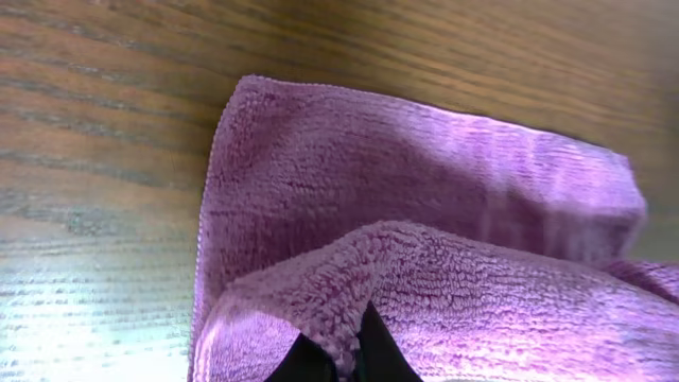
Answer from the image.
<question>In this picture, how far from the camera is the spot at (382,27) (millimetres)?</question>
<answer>164 millimetres</answer>
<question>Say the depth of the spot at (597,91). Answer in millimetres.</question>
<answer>239 millimetres</answer>
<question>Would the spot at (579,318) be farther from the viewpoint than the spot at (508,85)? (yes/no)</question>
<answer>No</answer>
